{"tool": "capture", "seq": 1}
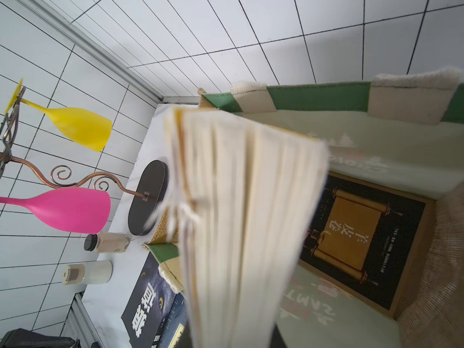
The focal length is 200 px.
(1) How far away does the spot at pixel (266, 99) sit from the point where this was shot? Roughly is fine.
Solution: 187 mm
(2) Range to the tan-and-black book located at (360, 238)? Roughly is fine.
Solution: 271 mm
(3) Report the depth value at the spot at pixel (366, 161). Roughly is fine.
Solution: 219 mm
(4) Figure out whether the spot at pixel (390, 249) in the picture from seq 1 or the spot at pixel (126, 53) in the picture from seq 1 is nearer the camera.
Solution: the spot at pixel (390, 249) in the picture from seq 1
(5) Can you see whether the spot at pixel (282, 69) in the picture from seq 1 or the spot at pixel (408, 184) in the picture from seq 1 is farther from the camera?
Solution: the spot at pixel (282, 69) in the picture from seq 1
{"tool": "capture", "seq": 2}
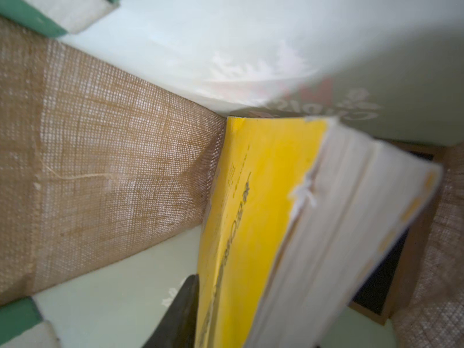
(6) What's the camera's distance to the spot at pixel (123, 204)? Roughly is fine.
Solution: 174 mm
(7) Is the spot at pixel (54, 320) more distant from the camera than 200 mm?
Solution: no
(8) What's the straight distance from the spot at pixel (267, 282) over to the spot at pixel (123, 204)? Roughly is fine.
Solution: 155 mm
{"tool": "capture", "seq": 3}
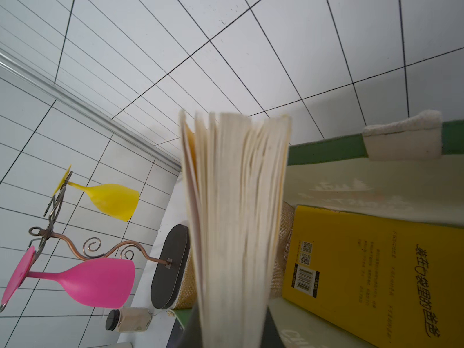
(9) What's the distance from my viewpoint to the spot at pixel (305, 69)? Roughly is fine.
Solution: 296 mm
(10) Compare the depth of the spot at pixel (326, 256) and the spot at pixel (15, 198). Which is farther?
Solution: the spot at pixel (15, 198)
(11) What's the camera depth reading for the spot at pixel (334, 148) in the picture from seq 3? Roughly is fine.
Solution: 164 mm
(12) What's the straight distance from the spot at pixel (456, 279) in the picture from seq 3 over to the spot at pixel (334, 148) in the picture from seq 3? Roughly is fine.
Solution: 200 mm
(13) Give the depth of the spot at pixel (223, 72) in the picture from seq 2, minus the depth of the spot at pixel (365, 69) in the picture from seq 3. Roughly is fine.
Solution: -163 mm
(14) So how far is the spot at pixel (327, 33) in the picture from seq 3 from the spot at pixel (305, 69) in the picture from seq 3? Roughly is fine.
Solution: 55 mm
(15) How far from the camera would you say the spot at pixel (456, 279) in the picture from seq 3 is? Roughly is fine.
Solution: 207 mm
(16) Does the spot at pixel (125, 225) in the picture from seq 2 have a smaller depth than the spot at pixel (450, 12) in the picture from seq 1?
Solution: yes
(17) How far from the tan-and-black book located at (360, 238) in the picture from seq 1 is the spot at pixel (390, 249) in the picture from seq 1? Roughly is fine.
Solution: 33 mm
